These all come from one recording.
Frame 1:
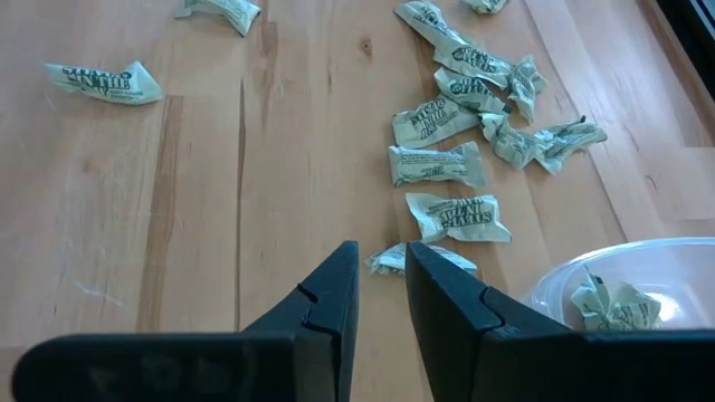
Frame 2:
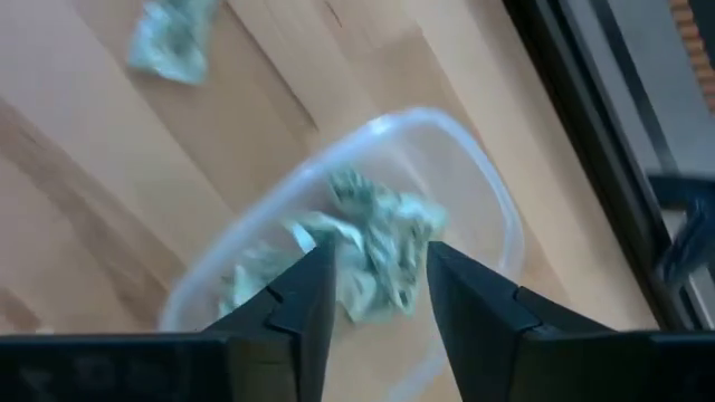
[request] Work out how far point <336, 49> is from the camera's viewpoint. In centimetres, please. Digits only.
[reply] 17.6
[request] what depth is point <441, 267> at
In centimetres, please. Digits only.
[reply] 9.5
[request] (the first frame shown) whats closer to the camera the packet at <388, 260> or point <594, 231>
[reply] packet at <388, 260>
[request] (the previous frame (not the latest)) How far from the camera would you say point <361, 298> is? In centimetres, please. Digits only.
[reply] 18.5
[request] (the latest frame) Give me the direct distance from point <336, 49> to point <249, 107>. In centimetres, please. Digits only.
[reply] 5.1
